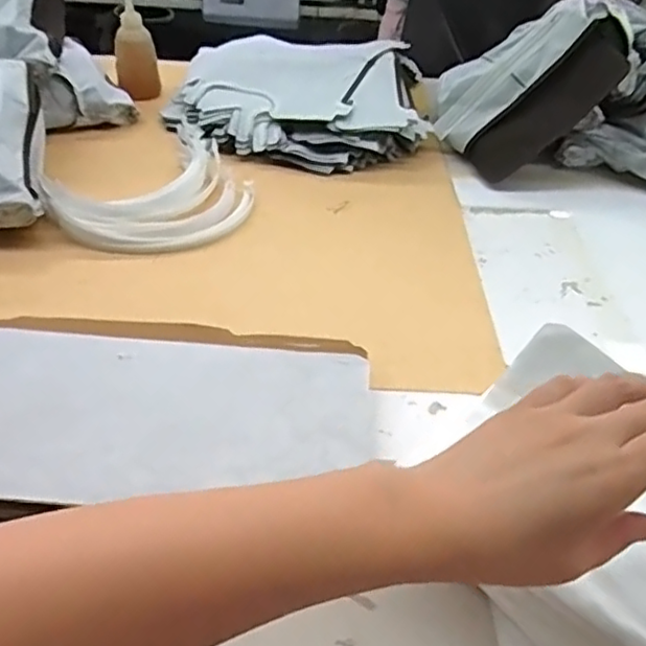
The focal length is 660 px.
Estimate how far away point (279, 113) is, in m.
0.966
